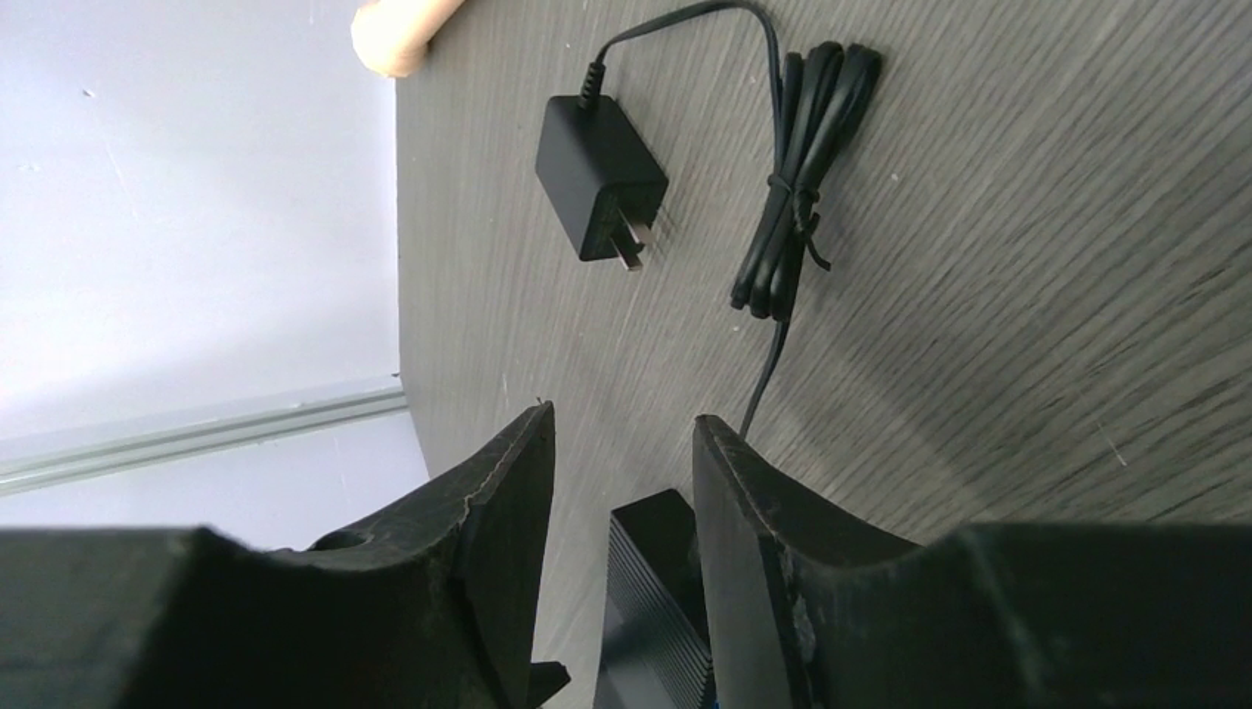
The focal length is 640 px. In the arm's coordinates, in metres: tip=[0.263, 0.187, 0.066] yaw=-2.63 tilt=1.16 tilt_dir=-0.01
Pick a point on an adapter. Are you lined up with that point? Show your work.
Adapter: at (597, 169)
Where the gripper would land if it went straight down: (802, 384)
Error right in the picture: about -0.076 m
Error up in the picture: about 0.050 m
Picture right, in the arm's axes = (cos(yaw), sin(yaw)) = (cos(-2.63), sin(-2.63)) = (-0.872, -0.490)
Picture up, in the arm's axes = (-sin(yaw), cos(yaw)) = (0.490, -0.872)
Move = error right * picture right + error up * picture up = -0.076 * (-0.872, -0.490) + 0.050 * (0.490, -0.872) = (0.091, -0.006) m
Target = tip + move = (0.263, 0.187) + (0.091, -0.006) = (0.354, 0.181) m
Distance to move = sqrt(0.091^2 + (-0.006)^2) = 0.091 m
Lined up (within 0.02 m)? 0.091 >= 0.02, so no
